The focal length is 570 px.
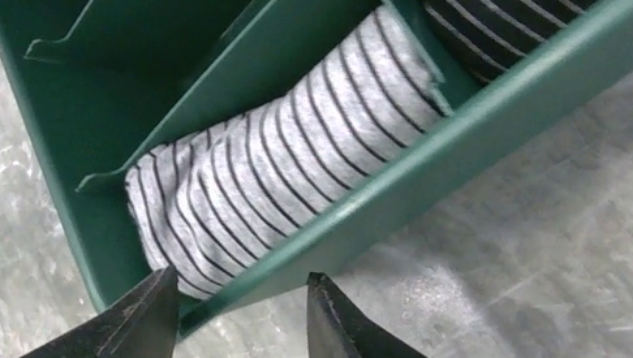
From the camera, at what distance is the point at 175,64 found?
0.23 metres

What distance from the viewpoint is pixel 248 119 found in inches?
6.47

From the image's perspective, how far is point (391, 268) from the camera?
205 millimetres

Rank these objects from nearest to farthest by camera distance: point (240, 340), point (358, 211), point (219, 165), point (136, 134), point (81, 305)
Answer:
point (358, 211) < point (219, 165) < point (136, 134) < point (240, 340) < point (81, 305)

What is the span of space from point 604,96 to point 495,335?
0.08m

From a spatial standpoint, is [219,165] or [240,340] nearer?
[219,165]

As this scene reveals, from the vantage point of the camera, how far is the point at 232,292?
0.457ft

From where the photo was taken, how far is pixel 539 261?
0.18 meters

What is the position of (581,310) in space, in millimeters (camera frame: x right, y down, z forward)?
(77, 39, 172)

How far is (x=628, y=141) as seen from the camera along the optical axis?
16.7 cm

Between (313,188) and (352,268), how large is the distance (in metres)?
0.07

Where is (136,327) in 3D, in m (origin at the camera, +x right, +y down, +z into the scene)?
(-0.032, 0.027, 0.097)

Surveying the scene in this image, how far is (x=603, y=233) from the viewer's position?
6.67 inches

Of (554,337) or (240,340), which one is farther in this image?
(240,340)

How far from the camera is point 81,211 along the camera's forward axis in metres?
0.17

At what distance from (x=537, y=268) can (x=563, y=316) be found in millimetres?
16

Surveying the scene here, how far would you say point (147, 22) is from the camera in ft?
0.68

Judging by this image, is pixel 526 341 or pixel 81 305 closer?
pixel 526 341

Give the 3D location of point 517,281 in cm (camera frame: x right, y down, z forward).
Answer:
(6.2, 3.2, 18.2)

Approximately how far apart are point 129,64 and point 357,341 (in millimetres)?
167

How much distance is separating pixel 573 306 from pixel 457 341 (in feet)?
0.12

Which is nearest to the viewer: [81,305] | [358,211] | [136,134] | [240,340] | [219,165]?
[358,211]
